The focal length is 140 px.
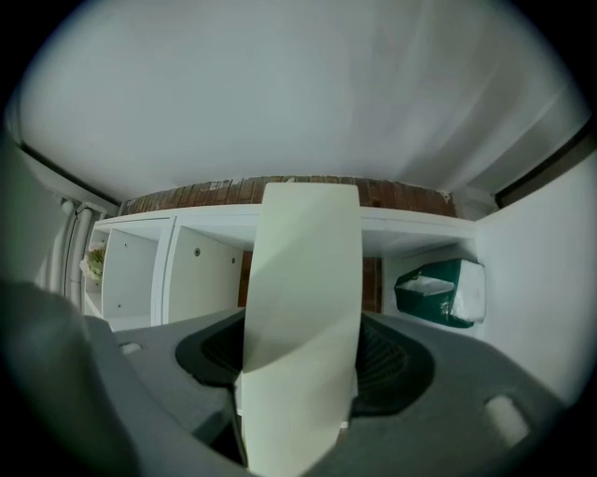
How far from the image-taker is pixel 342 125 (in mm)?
343

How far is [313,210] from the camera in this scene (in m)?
0.087

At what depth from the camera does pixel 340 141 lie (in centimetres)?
39.7

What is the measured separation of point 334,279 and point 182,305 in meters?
0.259

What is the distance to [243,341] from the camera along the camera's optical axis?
64 mm

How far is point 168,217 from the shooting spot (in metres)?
0.199

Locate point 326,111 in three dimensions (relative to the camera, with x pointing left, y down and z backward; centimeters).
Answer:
(-7.7, -34.5, -30.7)

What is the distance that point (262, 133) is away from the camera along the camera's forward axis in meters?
0.387

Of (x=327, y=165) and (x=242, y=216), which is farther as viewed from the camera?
(x=327, y=165)

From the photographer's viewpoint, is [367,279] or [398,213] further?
[367,279]

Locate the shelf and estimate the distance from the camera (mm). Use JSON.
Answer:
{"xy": [187, 270], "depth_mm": 203}

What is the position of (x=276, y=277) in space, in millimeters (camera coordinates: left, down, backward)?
(12, 21, -74)

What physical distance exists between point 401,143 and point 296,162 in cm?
38.3

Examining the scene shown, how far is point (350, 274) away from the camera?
0.246 feet

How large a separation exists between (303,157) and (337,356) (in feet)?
1.817

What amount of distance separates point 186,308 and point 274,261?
0.243 m

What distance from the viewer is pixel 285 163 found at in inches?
20.24

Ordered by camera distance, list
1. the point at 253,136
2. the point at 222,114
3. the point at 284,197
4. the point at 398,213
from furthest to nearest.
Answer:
the point at 253,136
the point at 222,114
the point at 398,213
the point at 284,197
